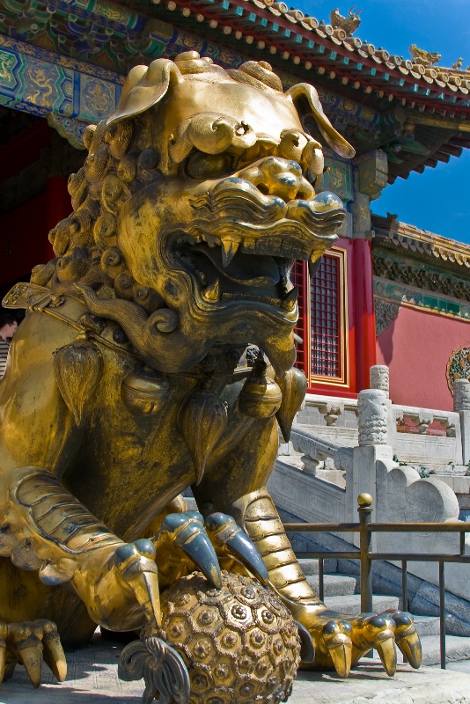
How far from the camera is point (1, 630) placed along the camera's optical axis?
1687 mm

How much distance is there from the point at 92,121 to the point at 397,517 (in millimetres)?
5085

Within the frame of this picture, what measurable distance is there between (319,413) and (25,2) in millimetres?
5422

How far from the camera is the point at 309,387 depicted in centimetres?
1059

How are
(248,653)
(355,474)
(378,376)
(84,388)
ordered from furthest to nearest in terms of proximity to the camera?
(378,376)
(355,474)
(84,388)
(248,653)

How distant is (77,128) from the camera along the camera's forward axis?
8.09m

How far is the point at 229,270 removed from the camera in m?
1.67

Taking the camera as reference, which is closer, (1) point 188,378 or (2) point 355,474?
(1) point 188,378

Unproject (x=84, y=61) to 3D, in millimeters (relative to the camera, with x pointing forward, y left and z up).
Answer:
(8398, 1593, 3071)

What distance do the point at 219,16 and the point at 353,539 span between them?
17.2 feet

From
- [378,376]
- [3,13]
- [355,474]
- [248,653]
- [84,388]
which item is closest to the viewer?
[248,653]

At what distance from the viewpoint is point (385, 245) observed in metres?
12.6

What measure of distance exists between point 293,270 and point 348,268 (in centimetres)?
117

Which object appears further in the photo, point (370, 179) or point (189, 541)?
point (370, 179)

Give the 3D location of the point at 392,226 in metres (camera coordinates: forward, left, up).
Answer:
(12.30, -2.43, 1.94)

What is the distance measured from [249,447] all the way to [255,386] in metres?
0.23

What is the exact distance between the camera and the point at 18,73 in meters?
7.84

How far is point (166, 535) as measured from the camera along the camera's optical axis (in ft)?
4.83

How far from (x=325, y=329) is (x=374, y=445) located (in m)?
4.91

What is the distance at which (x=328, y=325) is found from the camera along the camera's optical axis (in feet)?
36.9

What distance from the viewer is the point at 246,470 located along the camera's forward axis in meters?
2.04

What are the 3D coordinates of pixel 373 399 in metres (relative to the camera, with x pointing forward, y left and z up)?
(7.18, -1.25, -0.43)

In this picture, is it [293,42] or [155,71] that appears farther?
[293,42]
